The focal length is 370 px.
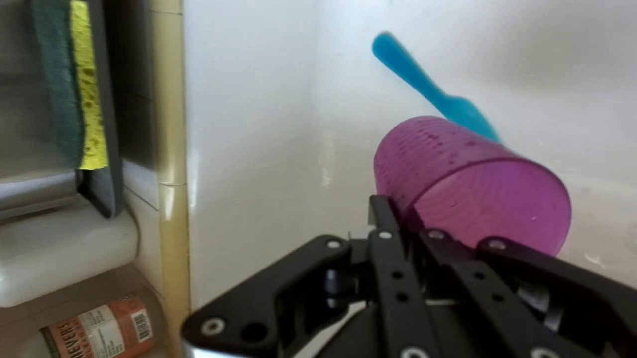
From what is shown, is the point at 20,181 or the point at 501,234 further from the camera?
the point at 20,181

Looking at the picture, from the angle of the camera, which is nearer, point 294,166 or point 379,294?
point 379,294

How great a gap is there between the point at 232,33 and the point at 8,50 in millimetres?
167

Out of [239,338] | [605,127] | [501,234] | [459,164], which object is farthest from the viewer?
[605,127]

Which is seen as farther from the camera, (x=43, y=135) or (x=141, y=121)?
(x=141, y=121)

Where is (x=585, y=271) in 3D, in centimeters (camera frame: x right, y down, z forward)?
(7.7, 2.7, 10.7)

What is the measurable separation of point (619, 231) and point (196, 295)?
0.386 m

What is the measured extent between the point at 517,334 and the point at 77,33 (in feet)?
0.962

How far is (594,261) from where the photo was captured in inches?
10.82

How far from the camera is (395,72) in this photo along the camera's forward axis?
344 mm

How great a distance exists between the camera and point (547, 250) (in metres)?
0.156

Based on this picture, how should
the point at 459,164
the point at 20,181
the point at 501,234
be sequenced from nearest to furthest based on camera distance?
the point at 459,164 → the point at 501,234 → the point at 20,181

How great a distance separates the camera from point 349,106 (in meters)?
0.393

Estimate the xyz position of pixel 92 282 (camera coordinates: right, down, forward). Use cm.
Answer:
(-30.4, 13.6, 48.6)

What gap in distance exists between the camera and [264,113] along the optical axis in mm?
369

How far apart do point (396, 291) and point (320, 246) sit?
3.3cm

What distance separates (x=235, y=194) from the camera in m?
0.382

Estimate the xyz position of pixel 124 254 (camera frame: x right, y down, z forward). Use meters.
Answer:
(-0.224, 0.084, 0.416)

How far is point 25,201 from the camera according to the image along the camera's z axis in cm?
31.7

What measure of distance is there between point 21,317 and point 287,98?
1.353 feet

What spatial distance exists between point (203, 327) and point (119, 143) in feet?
1.198

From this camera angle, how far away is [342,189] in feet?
1.387

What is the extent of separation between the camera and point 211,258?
0.391 meters
